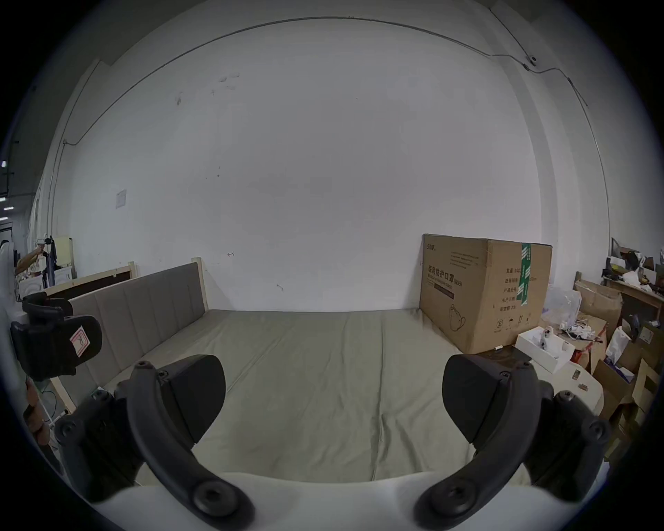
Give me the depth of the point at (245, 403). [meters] 0.470 meters
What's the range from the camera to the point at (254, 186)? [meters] 1.106 meters
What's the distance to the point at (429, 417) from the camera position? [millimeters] 396 millimeters
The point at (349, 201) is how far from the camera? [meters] 1.124 meters
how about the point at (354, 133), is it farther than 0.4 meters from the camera Yep
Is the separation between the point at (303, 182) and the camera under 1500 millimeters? Yep
